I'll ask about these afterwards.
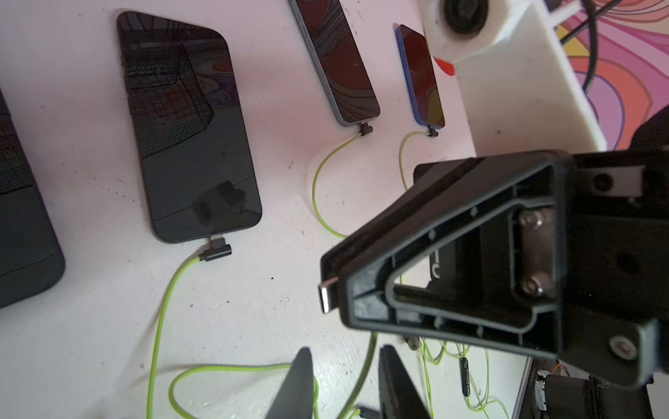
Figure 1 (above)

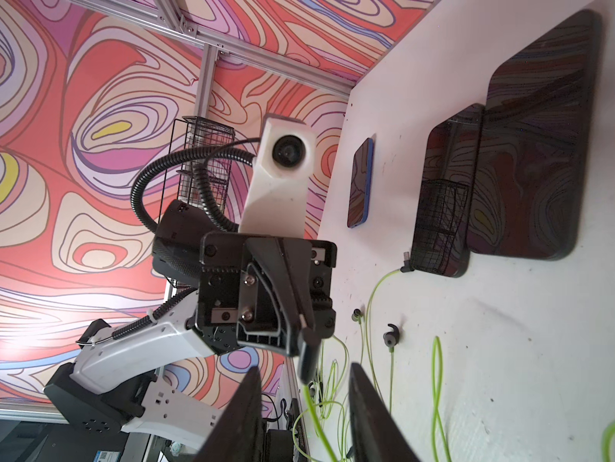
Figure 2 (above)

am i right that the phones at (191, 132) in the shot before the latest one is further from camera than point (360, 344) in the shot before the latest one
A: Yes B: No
B
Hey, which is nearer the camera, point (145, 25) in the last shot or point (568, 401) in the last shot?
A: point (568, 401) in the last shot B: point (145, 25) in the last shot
A
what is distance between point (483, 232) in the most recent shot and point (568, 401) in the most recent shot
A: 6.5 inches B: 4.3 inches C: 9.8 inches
B
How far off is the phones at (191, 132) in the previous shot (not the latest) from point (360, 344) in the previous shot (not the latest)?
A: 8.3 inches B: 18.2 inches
A
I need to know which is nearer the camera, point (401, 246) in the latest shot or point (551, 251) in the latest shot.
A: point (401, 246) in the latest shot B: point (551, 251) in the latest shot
B
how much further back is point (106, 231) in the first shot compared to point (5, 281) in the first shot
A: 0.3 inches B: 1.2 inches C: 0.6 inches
B
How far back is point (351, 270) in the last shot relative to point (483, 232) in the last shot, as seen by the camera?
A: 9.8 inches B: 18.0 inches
A
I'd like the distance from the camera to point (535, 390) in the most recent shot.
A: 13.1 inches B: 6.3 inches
B
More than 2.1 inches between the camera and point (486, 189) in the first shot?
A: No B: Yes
B
